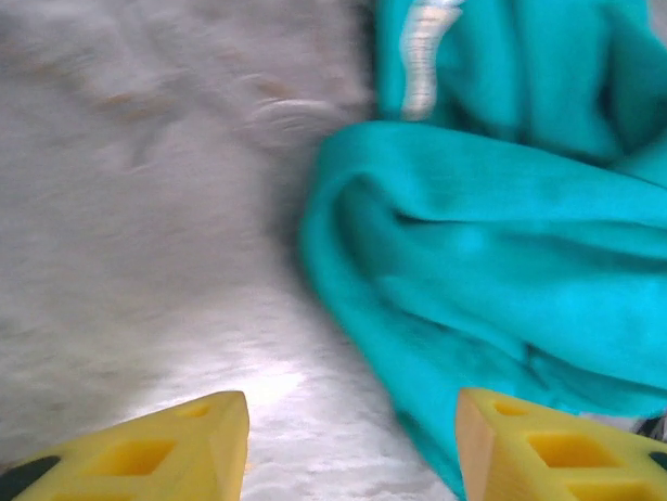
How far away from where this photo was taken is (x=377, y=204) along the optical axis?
0.13 m

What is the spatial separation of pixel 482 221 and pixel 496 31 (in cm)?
7.1

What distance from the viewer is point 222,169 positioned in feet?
0.36

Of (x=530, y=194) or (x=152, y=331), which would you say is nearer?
(x=152, y=331)

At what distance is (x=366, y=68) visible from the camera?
142 millimetres

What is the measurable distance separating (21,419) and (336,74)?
0.395ft

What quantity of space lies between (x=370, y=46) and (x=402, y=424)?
0.462 ft

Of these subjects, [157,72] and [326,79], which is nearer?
[157,72]

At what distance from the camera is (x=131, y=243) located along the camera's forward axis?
0.10 m

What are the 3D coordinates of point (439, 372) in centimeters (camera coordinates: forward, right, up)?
(14.0, 3.5, -4.1)

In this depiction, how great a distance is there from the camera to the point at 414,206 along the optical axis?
12.5 centimetres

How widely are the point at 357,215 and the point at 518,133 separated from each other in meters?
0.08

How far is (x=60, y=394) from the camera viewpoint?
0.09m

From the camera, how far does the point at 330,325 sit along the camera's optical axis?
140 mm

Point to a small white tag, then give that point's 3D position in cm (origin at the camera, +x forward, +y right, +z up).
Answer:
[423,36], at (14.1, 3.0, 7.2)

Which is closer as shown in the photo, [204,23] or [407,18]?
[204,23]

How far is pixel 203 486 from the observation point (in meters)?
0.07

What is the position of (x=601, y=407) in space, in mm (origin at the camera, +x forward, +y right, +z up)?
(147, 95, -56)
